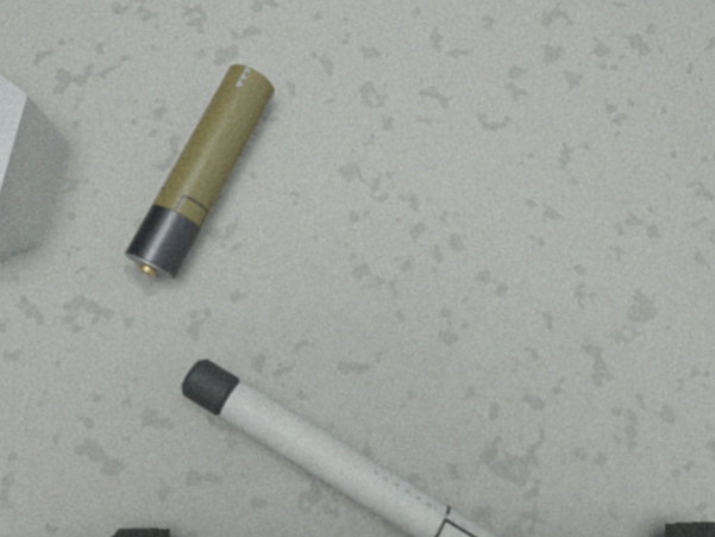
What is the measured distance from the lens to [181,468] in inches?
4.93

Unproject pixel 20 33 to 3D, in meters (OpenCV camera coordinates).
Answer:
(-0.073, -0.051, 0.147)

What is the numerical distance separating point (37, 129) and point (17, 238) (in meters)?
0.021

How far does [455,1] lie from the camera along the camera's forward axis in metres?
0.152

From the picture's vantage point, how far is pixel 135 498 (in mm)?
124

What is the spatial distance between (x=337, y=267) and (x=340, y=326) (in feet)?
0.039

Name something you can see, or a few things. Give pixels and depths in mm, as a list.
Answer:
- battery (200, 173): 129 mm

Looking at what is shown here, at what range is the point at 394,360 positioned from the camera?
131 mm

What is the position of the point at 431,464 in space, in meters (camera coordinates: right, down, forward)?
(0.014, 0.036, 0.127)

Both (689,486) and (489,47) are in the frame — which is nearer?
(689,486)

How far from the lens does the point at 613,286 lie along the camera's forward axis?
13.7 cm

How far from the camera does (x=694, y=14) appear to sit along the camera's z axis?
153 millimetres

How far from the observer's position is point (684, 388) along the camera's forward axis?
132mm

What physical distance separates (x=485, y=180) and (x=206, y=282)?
0.061 metres

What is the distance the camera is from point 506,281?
136mm

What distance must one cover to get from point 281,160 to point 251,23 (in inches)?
1.31
